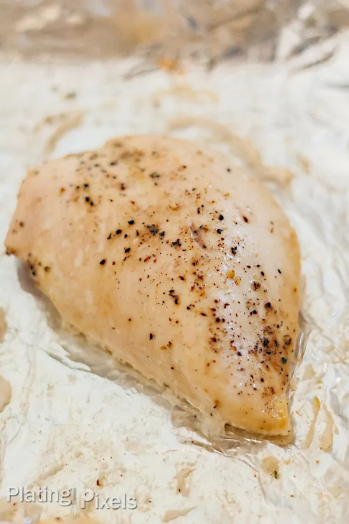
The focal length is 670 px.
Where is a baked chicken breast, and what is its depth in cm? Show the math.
Location: (171, 270)
Endpoints: (51, 161), (288, 379)
Size in pixels = √((288 − 51)² + (379 − 161)²) = 322 px
Actual size ≈ 14.5 cm
Distance from the camera = focal length × actual size ÷ size in pixels = 670 × 14.5 ÷ 322 = 30.2 cm
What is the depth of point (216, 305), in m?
0.280
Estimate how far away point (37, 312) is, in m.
0.341
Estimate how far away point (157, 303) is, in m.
0.288
